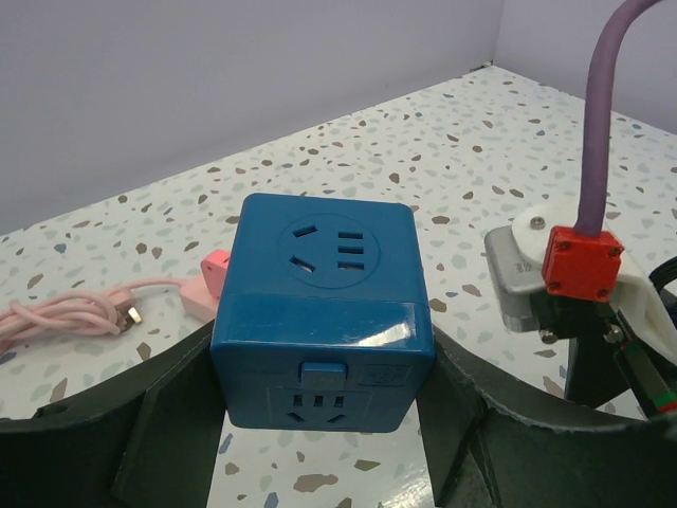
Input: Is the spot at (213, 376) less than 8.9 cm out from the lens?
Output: no
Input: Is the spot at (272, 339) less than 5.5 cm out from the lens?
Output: no
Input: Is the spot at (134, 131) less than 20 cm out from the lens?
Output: no
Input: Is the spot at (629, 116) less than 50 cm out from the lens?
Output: no
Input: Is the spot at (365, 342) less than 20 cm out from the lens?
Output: yes
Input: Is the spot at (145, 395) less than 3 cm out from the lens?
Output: no
